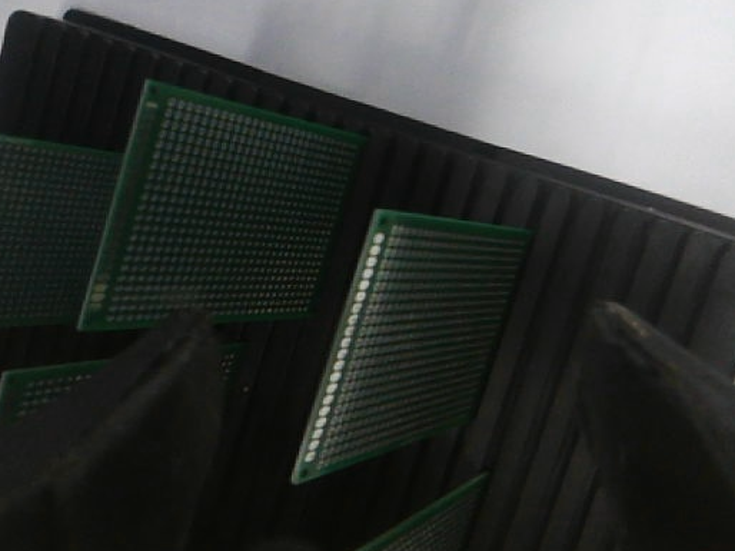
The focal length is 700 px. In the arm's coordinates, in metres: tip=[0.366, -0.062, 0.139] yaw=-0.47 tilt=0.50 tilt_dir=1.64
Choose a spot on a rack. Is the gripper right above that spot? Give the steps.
Rack: at (617, 254)
Going straight down, the gripper lands at: (449, 342)
Gap right in the picture ≈ 0.043 m
Gap up in the picture ≈ 0.024 m
Picture right, in the arm's axes = (cos(yaw), sin(yaw)) = (cos(-0.47), sin(-0.47)) = (0.892, -0.453)
Picture up, in the arm's axes = (-sin(yaw), cos(yaw)) = (0.453, 0.892)
Move = gap right × picture right + gap up × picture up = 0.043 × (0.892, -0.453) + 0.024 × (0.453, 0.892) = (0.049, 0.002) m
Target = tip + move = (0.366, -0.062) + (0.049, 0.002) = (0.415, -0.060) m
Length of the move = √(0.049² + 0.002²) = 0.049 m
Lined up (within 0.02 m)? 0.049 ≥ 0.02, so no
